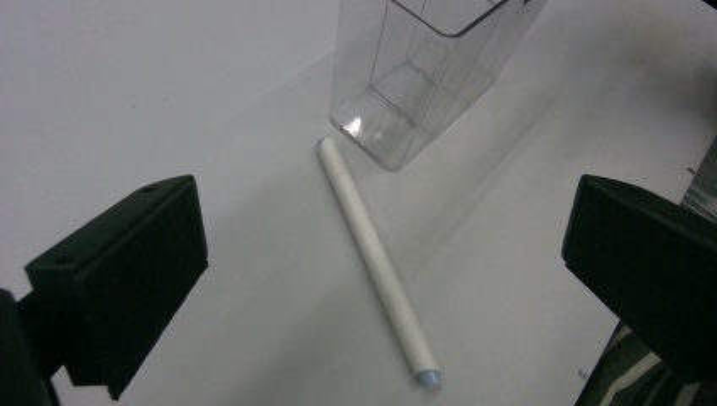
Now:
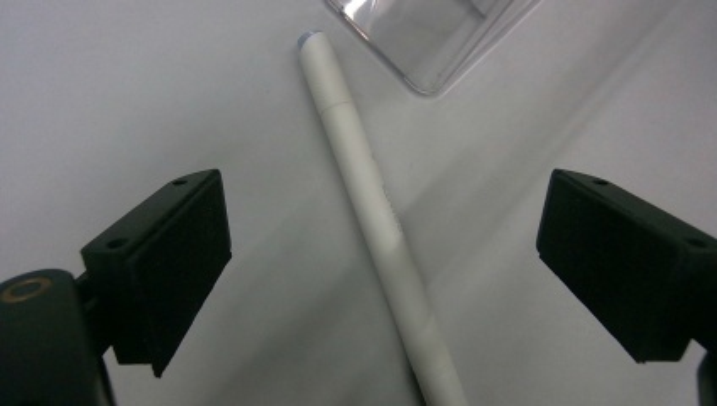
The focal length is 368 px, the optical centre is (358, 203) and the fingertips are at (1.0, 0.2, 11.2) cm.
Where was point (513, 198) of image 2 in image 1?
[451, 227]
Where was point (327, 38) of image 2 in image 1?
[334, 140]
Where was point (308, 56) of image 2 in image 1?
[323, 149]
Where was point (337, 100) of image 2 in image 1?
[340, 171]
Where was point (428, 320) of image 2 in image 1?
[402, 295]
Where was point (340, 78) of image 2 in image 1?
[342, 160]
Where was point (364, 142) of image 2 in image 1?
[357, 193]
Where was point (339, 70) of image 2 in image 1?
[341, 156]
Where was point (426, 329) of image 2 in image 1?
[400, 299]
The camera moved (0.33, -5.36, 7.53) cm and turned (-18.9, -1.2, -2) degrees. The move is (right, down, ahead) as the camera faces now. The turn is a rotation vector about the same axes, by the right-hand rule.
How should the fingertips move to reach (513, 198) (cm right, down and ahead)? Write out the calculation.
In image 1: (451, 227)
Lens distortion: small
With the camera's turn undone = (451, 227) rotated by (18.9, 1.2, 2) degrees = (464, 107)
Disparity in y = 107 - 198 = -91 px
Pixels from centre = 107 - 203 = -96 px
Depth = (focal length * move down - pixels from centre * move ahead) / disparity = (368 * (-5.36) - (-96) * 7.53) / (-91) = (-1972.48 - (-722.88)) / (-91) = -1249.6 / (-91) = 13.7 cm
Right of the camera = (x - centre x) * depth / focal length = (513 - 358) * 13.7 / 368 = 5.8 cm
Down from the camera = (y - centre y) * depth / focal length = (198 - 203) * 13.7 / 368 = -0.2 cm
From the fingertips = (right, down, depth) - fingertips = (5.8, -0.2, 13.7) - (1.0, 0.2, 11.2) = (4.8, -0.4, 2.5) cm
Between the fingers? no
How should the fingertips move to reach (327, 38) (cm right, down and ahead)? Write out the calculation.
In image 1: (334, 140)
Lens distortion: small
With the camera's turn undone = (334, 140) rotated by (18.9, 1.2, 2) degrees = (344, 2)
Disparity in y = 2 - 38 = -36 px
Pixels from centre = 2 - 203 = -201 px
Depth = (focal length * move down - pixels from centre * move ahead) / disparity = (368 * (-5.36) - (-201) * 7.53) / (-36) = (-1972.48 - (-1513.53)) / (-36) = -458.95 / (-36) = 12.7 cm
Right of the camera = (x - centre x) * depth / focal length = (327 - 358) * 12.7 / 368 = -1.1 cm
Down from the camera = (y - centre y) * depth / focal length = (38 - 203) * 12.7 / 368 = -5.7 cm
From the fingertips = (right, down, depth) - fingertips = (-1.1, -5.7, 12.7) - (1.0, 0.2, 11.2) = (-2.1, -5.9, 1.5) cm
Between the fingers? no
